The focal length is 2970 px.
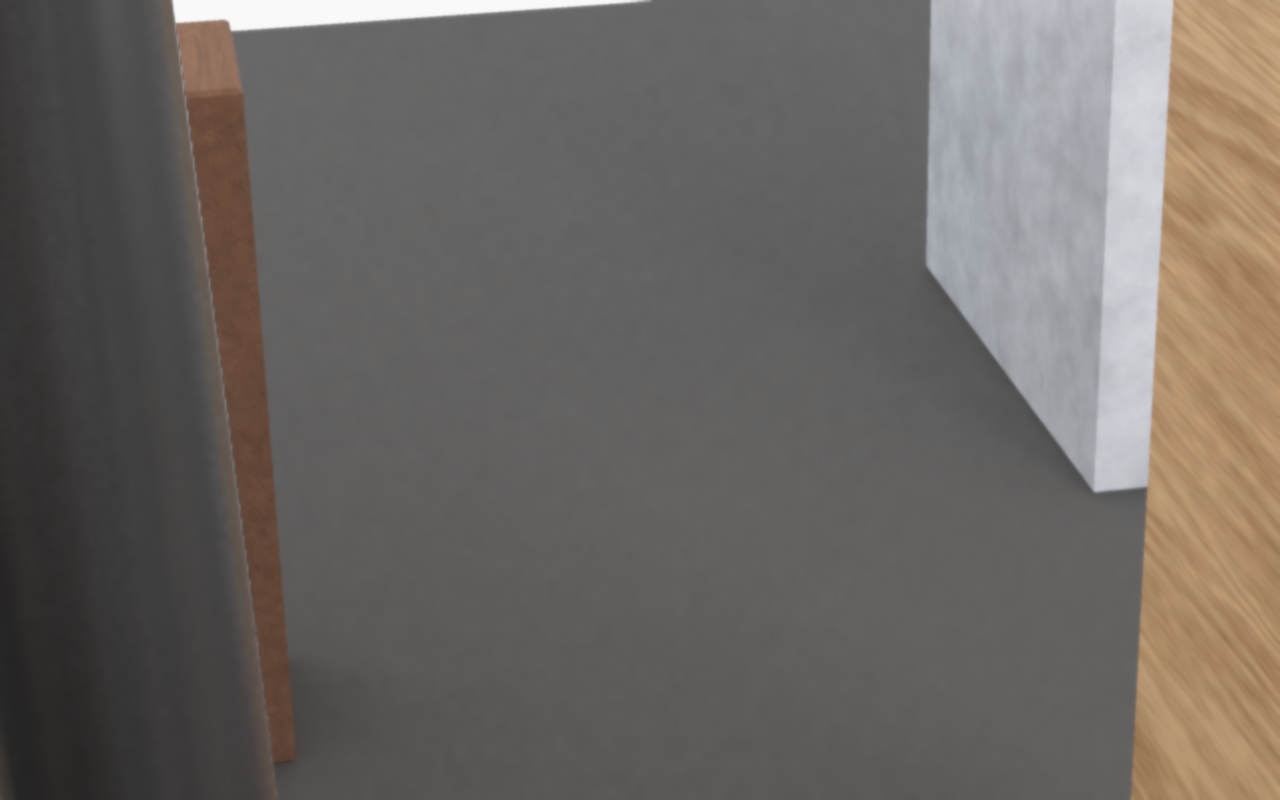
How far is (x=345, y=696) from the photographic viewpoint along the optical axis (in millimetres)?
2684

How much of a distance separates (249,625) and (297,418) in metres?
2.756

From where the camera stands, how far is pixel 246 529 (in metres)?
2.480

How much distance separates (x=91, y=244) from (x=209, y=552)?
0.195 feet

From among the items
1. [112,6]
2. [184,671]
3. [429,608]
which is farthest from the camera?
[429,608]

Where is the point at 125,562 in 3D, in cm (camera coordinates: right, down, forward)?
(-8.4, 2.7, 48.4)

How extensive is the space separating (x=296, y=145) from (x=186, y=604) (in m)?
3.638

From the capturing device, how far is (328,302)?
3.556 meters

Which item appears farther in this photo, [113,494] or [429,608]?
[429,608]

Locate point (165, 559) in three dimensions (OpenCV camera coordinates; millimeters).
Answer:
(-78, 26, 487)

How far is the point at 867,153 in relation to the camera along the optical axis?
4.006 m

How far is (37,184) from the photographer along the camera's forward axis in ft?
1.505

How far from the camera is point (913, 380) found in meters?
3.306

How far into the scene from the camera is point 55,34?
0.452 metres

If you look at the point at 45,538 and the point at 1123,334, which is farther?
the point at 1123,334

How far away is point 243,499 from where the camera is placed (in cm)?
246.9

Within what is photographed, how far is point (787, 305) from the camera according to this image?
11.535ft

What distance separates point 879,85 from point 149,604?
151.23 inches

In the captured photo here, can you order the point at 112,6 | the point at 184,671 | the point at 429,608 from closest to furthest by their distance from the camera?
the point at 112,6
the point at 184,671
the point at 429,608

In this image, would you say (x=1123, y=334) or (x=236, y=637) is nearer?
(x=236, y=637)

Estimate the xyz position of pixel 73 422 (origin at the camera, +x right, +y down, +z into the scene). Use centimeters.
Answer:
(-9.0, 0.4, 47.3)

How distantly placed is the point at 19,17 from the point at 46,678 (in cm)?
11.2

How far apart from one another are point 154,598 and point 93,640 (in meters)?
0.012
